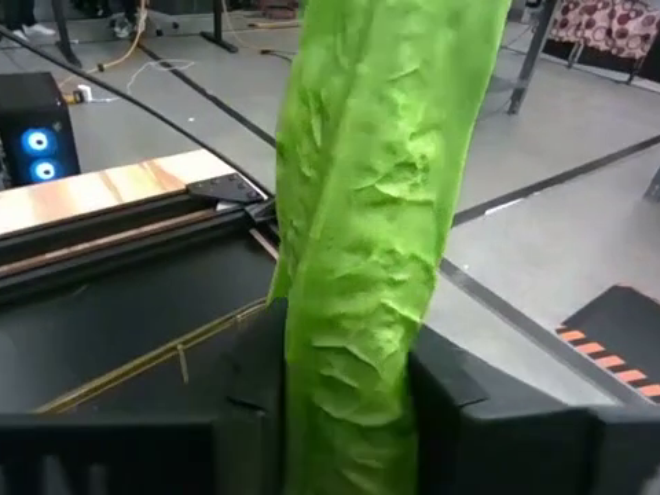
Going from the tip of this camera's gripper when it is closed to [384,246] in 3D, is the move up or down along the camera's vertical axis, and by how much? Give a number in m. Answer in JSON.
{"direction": "up", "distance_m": 0.018}

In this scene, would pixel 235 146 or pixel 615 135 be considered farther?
pixel 615 135

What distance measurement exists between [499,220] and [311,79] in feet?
7.134

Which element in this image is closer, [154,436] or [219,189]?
[154,436]

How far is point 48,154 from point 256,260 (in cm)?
154.9

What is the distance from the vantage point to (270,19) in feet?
14.713

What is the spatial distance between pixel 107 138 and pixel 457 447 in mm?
2750

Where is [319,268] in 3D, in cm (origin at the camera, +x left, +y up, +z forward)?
(0.2, -0.4, 7.6)

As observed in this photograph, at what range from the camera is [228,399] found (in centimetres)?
6.0

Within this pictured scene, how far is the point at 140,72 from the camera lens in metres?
3.245

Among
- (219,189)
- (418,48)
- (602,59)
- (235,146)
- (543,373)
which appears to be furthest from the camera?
(602,59)

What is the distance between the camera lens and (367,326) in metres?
0.075

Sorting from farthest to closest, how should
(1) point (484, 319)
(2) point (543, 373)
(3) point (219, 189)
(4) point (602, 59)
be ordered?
1. (4) point (602, 59)
2. (1) point (484, 319)
3. (2) point (543, 373)
4. (3) point (219, 189)

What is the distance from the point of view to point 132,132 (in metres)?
2.496

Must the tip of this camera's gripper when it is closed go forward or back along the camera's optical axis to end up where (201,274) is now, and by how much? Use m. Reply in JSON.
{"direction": "forward", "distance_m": 0.264}

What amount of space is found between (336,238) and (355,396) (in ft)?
0.088

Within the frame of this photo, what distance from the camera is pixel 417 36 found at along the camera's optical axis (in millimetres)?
74

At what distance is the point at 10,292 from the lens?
320 millimetres

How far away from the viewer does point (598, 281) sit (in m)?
1.829

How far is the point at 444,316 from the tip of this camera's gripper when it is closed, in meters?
1.528

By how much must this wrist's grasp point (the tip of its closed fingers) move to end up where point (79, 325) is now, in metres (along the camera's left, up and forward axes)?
(0.186, -0.039, 0.204)

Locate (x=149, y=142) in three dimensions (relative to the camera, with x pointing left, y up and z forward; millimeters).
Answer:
(1012, 588, 2419)

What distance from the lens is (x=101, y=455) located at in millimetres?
33

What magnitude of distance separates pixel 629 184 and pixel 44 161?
2846 mm

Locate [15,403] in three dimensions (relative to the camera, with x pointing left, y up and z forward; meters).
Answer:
(0.194, -0.097, 0.260)

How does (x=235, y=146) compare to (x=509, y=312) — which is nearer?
(x=509, y=312)
